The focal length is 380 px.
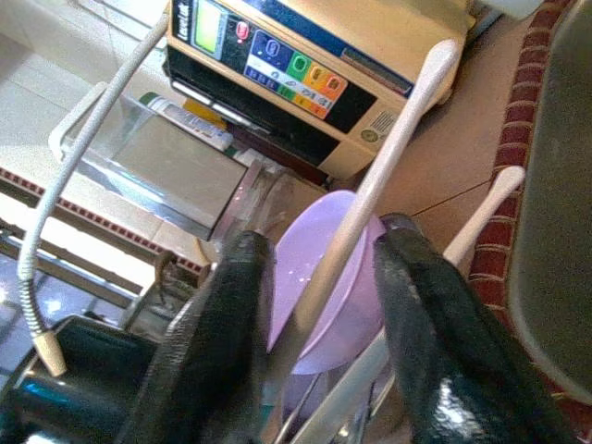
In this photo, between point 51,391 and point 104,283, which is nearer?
point 51,391

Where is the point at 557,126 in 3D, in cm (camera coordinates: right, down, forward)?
(18.0, -6.2, 25.3)

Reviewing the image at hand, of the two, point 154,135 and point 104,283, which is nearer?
point 154,135

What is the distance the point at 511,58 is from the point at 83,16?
0.808m

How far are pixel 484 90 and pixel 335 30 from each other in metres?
0.138

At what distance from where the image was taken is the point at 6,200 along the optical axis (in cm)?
84.7

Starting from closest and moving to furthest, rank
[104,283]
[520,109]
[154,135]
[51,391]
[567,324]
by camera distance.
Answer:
[567,324]
[520,109]
[51,391]
[154,135]
[104,283]

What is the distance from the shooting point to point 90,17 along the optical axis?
745mm

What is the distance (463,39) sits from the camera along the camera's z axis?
1.142 feet

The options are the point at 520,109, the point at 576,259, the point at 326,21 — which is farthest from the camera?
the point at 326,21

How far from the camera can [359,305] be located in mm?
221

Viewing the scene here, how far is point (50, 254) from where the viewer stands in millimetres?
865

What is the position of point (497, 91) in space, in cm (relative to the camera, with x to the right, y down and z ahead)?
(16.1, -10.0, 29.4)

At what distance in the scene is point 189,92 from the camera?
1.652ft

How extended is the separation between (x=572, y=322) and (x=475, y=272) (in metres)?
0.050

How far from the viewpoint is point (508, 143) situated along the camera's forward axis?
250 millimetres

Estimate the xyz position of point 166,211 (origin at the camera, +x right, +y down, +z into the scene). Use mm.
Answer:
(-162, -6, 460)

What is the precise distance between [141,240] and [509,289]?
83.5cm

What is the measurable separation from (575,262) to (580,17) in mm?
187

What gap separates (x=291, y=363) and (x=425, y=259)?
0.137ft

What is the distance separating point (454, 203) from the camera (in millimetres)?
272

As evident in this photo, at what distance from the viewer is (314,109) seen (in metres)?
0.407

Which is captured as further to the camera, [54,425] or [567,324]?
[54,425]
